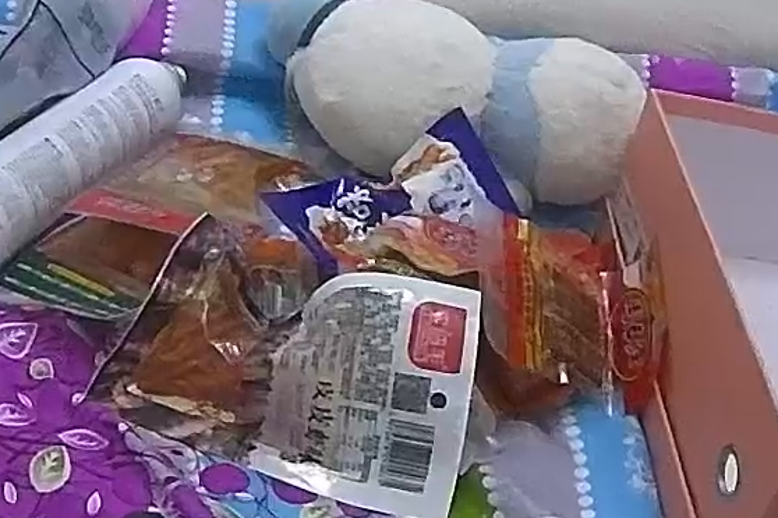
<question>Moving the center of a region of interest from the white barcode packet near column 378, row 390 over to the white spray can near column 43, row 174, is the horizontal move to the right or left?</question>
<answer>left</answer>
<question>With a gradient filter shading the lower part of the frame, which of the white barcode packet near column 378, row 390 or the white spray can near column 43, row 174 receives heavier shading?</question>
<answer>the white barcode packet</answer>
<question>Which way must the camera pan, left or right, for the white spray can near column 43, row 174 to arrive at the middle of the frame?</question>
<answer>left</answer>
